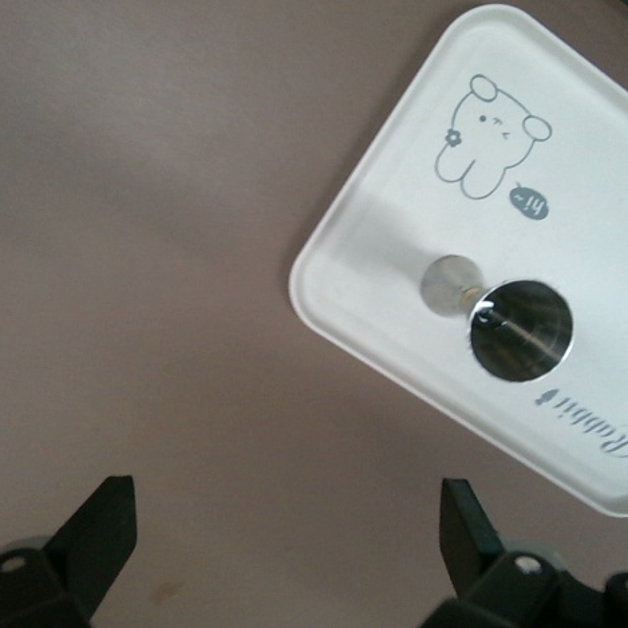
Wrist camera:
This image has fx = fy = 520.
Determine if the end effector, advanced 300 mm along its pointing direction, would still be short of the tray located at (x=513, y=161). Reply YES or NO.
NO
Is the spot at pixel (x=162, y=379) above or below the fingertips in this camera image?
Above
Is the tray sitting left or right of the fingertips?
Right
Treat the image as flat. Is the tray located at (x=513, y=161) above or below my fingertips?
Above
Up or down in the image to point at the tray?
Up
